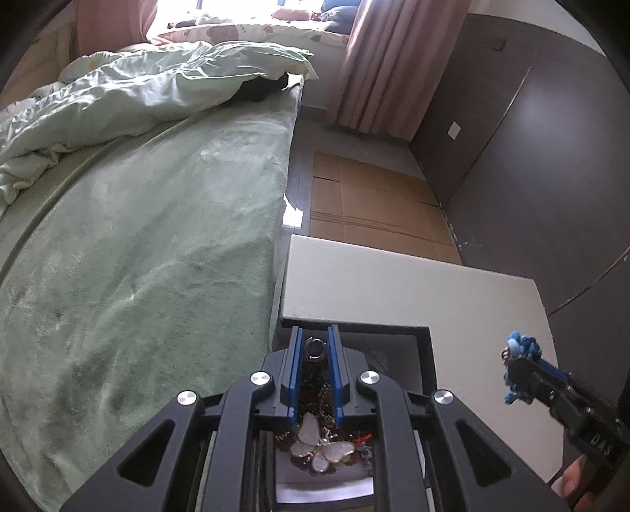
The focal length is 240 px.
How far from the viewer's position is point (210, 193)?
0.865 feet

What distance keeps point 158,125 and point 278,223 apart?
1.144 feet

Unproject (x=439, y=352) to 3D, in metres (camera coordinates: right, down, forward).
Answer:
(0.125, 0.083, 0.211)

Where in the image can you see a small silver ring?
(315, 347)

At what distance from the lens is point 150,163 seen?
0.274 metres

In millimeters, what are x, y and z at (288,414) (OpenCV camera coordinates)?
(-9, 47, 68)

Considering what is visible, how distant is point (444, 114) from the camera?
1046mm

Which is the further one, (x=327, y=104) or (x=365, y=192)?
(x=327, y=104)

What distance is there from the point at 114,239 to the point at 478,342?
0.428 meters

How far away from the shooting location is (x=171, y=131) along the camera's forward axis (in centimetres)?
32.1

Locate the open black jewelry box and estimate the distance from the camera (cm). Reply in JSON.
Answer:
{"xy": [427, 355], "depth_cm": 14.6}

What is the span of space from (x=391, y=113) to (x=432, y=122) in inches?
10.66

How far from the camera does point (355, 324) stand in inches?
5.82

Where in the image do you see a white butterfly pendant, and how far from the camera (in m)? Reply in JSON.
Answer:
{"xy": [319, 447], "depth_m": 0.121}

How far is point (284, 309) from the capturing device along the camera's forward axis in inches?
8.01

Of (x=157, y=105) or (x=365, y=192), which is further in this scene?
(x=365, y=192)

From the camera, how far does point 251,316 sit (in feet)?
0.661

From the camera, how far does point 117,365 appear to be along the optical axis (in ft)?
0.452

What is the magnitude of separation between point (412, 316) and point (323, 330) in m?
0.127

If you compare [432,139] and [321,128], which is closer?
[432,139]
